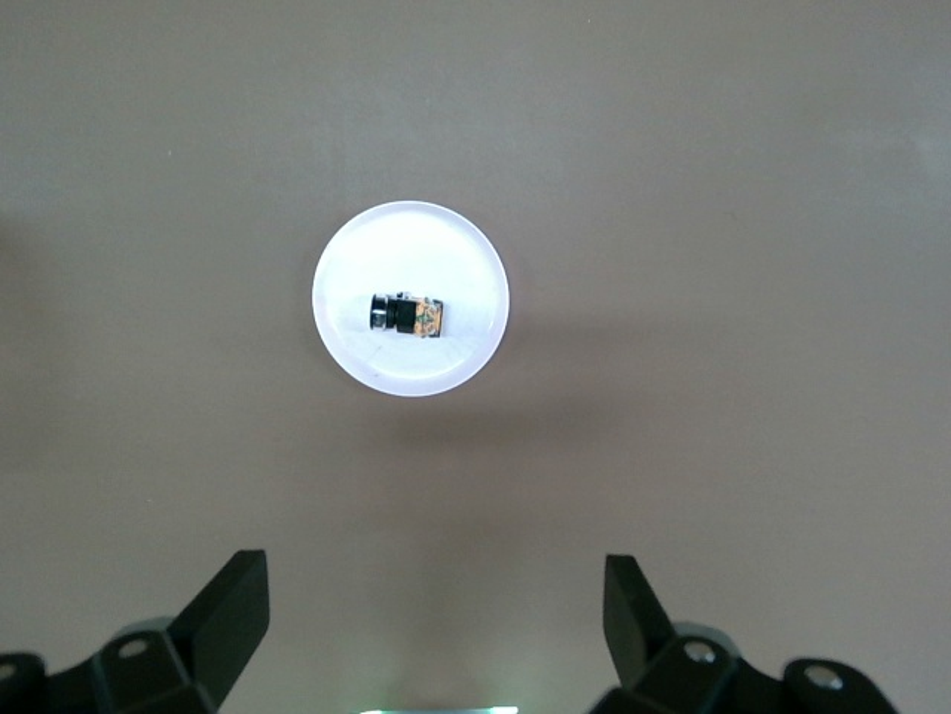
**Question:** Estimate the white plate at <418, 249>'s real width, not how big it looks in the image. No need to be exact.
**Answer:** The real width of the white plate at <418, 249> is roughly 187 mm.

